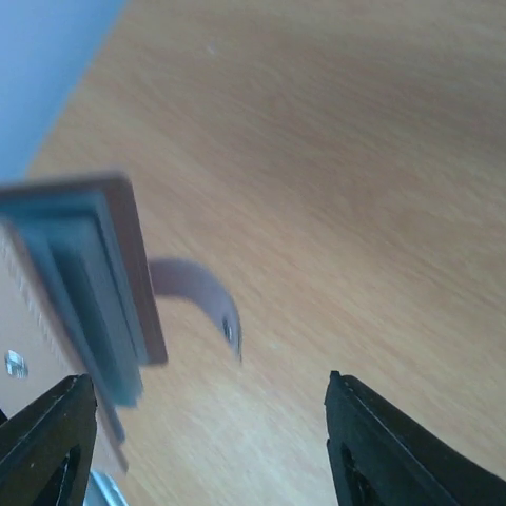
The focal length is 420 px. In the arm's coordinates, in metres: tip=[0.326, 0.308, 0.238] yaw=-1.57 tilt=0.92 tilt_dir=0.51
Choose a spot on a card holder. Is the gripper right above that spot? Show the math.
Card holder: at (0, 285)
Where the gripper would land: (390, 390)
Gap right in the picture ≈ -0.046 m
Gap up in the picture ≈ 0.026 m
Picture right, in the arm's axes = (cos(yaw), sin(yaw)) = (cos(-1.57), sin(-1.57)) = (0.001, -1.000)
Picture up, in the arm's axes = (-sin(yaw), cos(yaw)) = (1.000, 0.001)
Move = gap right × picture right + gap up × picture up = -0.046 × (0.001, -1.000) + 0.026 × (1.000, 0.001) = (0.026, 0.046) m
New position = tip + move = (0.326, 0.308) + (0.026, 0.046) = (0.352, 0.354) m
Distance to move = √(0.026² + 0.046²) = 0.053 m
Lined up (within 0.02 m)? 0.053 ≥ 0.02, so no
